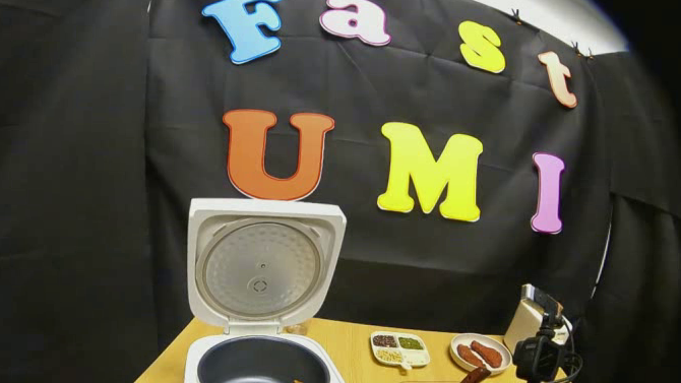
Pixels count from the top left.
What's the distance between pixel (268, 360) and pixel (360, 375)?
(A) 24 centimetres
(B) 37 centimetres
A
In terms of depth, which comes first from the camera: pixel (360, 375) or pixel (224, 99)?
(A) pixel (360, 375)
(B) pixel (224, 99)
A
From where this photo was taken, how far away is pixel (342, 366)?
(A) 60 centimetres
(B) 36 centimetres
A
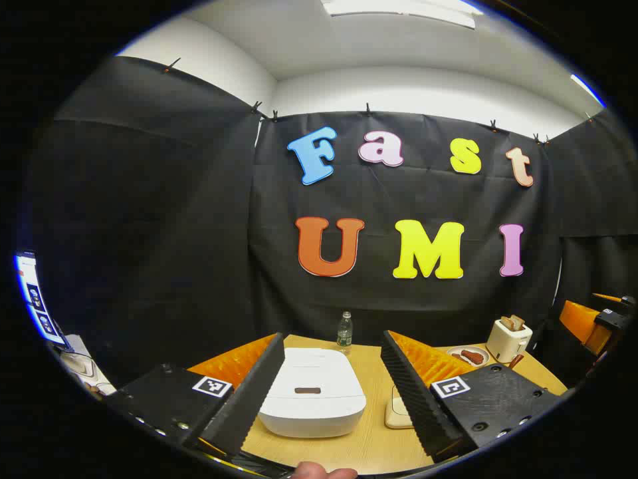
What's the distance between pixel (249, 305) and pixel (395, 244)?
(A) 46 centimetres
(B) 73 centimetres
B
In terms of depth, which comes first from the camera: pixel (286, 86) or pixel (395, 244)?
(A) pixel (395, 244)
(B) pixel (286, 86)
A
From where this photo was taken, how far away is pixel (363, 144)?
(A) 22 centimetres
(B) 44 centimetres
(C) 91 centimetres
C
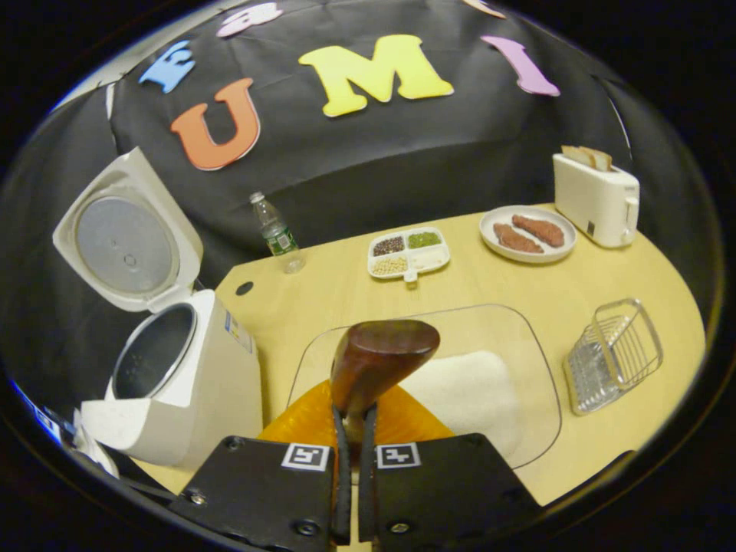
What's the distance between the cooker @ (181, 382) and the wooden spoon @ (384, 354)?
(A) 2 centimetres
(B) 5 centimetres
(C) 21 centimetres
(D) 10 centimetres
C
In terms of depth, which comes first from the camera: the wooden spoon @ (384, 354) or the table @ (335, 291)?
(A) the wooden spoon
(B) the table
A
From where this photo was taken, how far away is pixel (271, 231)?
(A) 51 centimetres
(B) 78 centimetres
A
